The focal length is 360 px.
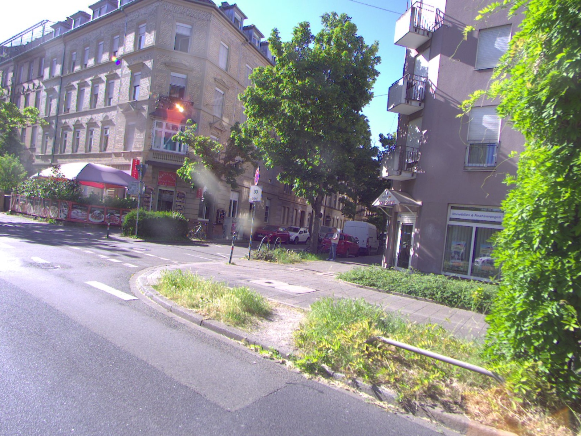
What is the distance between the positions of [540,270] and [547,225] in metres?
0.46

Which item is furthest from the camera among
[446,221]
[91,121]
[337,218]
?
[337,218]

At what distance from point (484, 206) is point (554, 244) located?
10.6 metres

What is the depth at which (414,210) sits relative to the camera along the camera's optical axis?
48.3ft

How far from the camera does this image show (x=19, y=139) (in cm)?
3900

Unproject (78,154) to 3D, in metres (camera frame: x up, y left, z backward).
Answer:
(5.22, 18.24, -30.85)

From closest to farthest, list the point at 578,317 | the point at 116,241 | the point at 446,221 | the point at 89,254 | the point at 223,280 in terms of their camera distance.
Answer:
the point at 578,317 → the point at 223,280 → the point at 89,254 → the point at 446,221 → the point at 116,241

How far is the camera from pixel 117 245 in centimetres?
1357

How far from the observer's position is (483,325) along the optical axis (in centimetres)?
644

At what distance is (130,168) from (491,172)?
75.2 feet

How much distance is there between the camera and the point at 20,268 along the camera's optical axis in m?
7.20

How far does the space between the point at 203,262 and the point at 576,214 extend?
10593 mm

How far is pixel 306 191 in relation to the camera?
17383 millimetres

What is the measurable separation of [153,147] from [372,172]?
1950 cm

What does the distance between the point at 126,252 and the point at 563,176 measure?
37.8 ft

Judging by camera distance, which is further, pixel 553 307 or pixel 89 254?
pixel 89 254

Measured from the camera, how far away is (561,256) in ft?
11.6

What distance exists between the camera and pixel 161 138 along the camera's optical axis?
24741 millimetres

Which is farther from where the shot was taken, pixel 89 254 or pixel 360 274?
pixel 89 254

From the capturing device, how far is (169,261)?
1109 cm

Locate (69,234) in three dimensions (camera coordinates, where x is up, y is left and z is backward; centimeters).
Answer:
(-70, 954, -1538)

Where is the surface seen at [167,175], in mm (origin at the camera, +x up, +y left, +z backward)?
(2872, 8718, -25478)

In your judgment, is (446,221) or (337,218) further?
(337,218)
